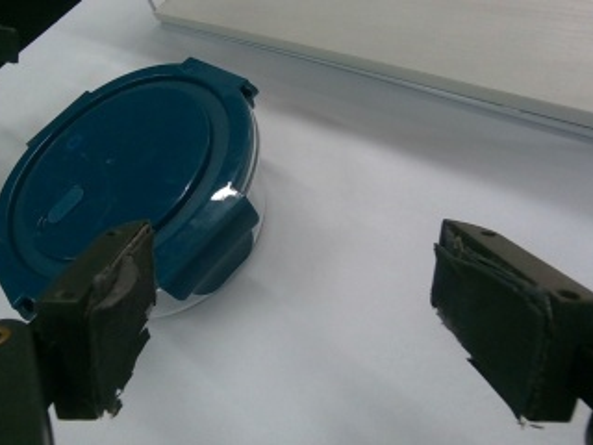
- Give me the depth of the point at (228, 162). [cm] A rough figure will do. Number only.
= 18
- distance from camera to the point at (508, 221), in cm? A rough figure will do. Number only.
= 20
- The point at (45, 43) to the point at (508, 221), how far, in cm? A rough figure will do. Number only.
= 50
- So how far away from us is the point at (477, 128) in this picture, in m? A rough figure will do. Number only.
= 0.24
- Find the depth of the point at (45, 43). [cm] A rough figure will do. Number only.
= 44
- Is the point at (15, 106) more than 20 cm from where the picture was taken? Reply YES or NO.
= YES
